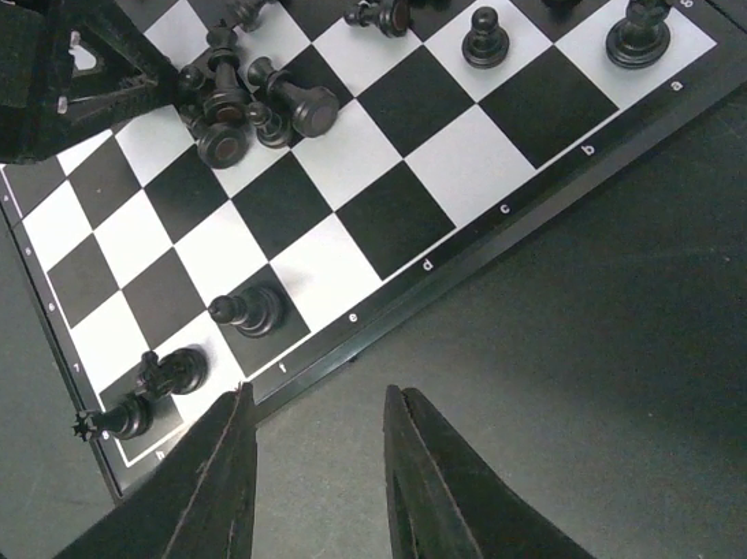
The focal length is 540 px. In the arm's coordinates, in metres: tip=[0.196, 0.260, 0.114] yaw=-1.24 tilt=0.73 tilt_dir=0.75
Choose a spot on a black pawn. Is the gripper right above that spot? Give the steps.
Black pawn: pixel (487, 40)
Where the gripper would land: (409, 383)
Error right in the picture ≈ 0.033 m
Error up in the picture ≈ 0.110 m
Picture right, in the arm's axes = (cos(yaw), sin(yaw)) = (cos(-1.24), sin(-1.24)) = (0.325, -0.946)
Picture up, in the arm's axes = (-sin(yaw), cos(yaw)) = (0.946, 0.325)
Move = error right × picture right + error up × picture up = 0.033 × (0.325, -0.946) + 0.110 × (0.946, 0.325) = (0.115, 0.005) m
Goal = tip + move = (0.196, 0.260) + (0.115, 0.005) = (0.311, 0.265) m
Distance to move = √(0.115² + 0.005²) = 0.115 m
Lined up (within 0.02 m)? 0.115 ≥ 0.02, so no
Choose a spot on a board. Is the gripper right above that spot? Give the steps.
Board: pixel (448, 159)
Where the gripper would land: (409, 383)
Error right in the picture ≈ 0.016 m
Error up in the picture ≈ 0.076 m
Picture right, in the arm's axes = (cos(yaw), sin(yaw)) = (cos(-1.24), sin(-1.24)) = (0.325, -0.946)
Picture up, in the arm's axes = (-sin(yaw), cos(yaw)) = (0.946, 0.325)
Move = error right × picture right + error up × picture up = 0.016 × (0.325, -0.946) + 0.076 × (0.946, 0.325) = (0.077, 0.010) m
Goal = tip + move = (0.196, 0.260) + (0.077, 0.010) = (0.273, 0.270) m
Distance to move = √(0.077² + 0.010²) = 0.078 m
Lined up (within 0.02 m)? 0.078 ≥ 0.02, so no
